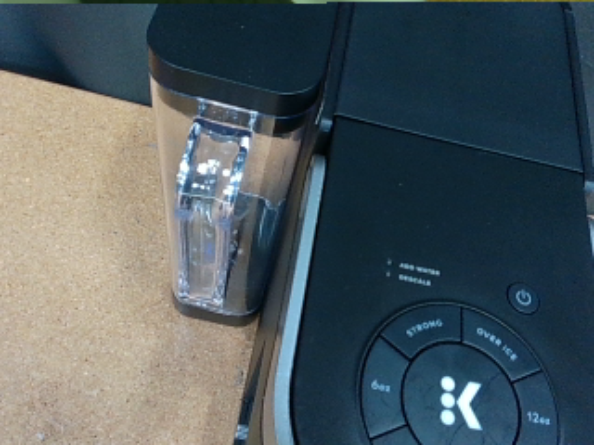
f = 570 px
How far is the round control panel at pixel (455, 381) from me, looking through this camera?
7.3 in
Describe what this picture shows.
A black coffee maker with a clear water reservoir on its left side sits on a speckled tan surface, seen from above.
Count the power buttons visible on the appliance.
One power button.
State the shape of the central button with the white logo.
The central button is round.
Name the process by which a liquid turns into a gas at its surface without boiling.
The process is called evaporation.
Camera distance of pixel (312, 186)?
8.5 in
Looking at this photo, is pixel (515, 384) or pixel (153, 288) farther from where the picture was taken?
pixel (153, 288)
